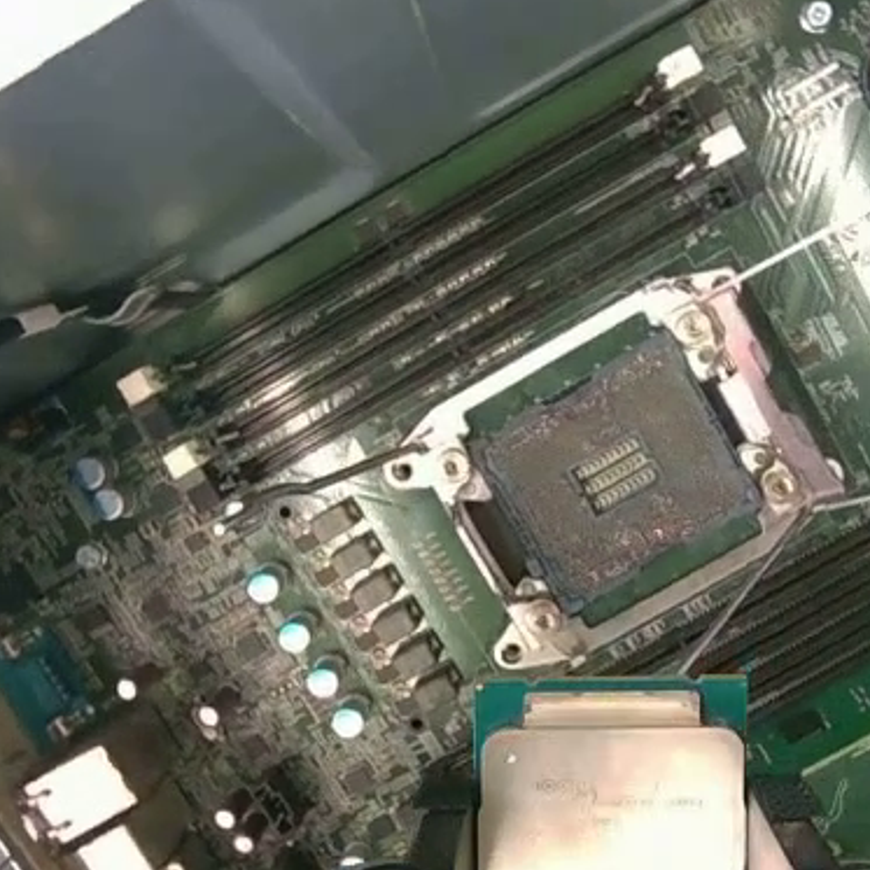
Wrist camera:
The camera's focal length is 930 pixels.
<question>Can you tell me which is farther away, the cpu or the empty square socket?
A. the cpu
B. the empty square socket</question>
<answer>B</answer>
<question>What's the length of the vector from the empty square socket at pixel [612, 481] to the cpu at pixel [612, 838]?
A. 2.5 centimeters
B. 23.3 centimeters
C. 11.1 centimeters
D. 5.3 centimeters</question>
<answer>C</answer>
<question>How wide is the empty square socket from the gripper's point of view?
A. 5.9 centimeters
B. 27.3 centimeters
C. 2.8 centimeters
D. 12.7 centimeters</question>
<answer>A</answer>
